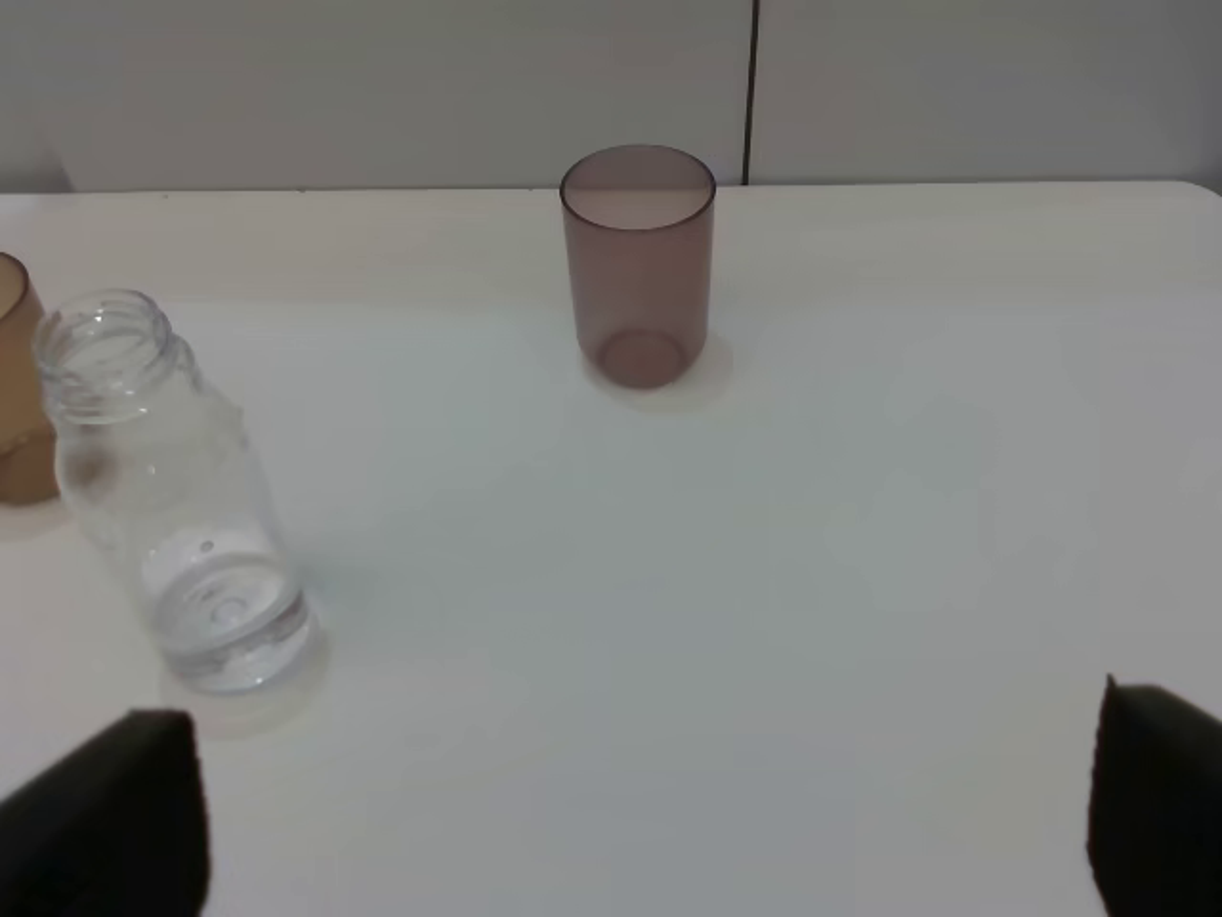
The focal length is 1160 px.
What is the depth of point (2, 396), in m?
0.47
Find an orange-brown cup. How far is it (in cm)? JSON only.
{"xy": [21, 394], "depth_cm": 48.1}
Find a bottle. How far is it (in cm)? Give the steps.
Position in the image: (168, 495)
Endpoints: (81, 526), (258, 460)
Size in the image = sqrt((258 - 81)**2 + (526 - 460)**2) = 189 px
Physical size ~ 6.1 cm
Distance = focal length * physical size / size in the image = 1160 * 6.1 / 189 = 37.4 cm
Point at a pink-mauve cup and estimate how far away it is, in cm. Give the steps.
Position in the image: (638, 266)
Endpoints: (638, 146), (638, 388)
Size in the image = 388 - 146 = 242 px
Physical size ~ 11.1 cm
Distance = focal length * physical size / size in the image = 1160 * 11.1 / 242 = 53.2 cm
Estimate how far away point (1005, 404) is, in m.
0.54
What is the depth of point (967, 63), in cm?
62.7
